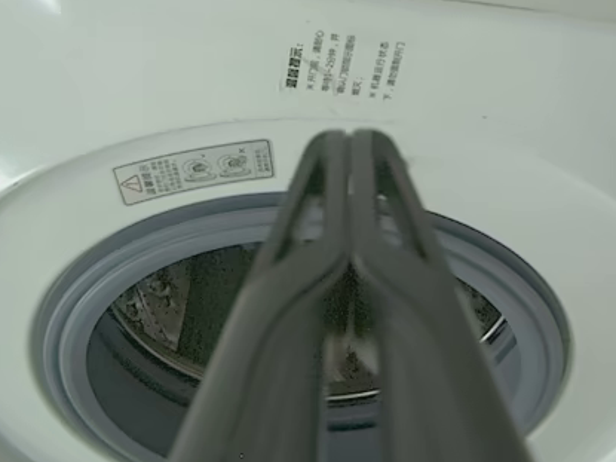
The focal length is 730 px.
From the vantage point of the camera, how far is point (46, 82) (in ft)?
1.03

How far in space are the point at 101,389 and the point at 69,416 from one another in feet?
0.09

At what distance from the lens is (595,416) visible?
54.2 centimetres

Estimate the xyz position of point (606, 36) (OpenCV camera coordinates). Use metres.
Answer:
(0.124, -0.080, 0.292)

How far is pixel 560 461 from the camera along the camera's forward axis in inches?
23.01

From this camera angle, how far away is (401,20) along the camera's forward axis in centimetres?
28.8

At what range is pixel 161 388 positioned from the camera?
2.072 feet

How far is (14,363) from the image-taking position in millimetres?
500

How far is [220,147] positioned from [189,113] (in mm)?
43

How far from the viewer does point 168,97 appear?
319 millimetres

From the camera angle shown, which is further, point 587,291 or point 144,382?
point 144,382

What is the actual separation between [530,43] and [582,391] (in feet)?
1.01

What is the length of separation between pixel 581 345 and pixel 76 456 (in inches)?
14.79

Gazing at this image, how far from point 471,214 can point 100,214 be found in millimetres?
198

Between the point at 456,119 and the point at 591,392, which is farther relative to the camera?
the point at 591,392

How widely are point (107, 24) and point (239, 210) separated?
134 millimetres

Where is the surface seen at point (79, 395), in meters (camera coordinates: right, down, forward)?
(-0.152, 0.108, 0.523)

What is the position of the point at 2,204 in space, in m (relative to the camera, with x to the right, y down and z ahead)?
(-0.155, -0.015, 0.384)

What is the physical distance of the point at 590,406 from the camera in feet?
1.75

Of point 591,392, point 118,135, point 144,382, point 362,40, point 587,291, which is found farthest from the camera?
point 144,382

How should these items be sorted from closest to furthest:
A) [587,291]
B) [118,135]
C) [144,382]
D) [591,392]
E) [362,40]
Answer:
[362,40] → [118,135] → [587,291] → [591,392] → [144,382]

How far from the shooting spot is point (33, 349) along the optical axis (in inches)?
19.23
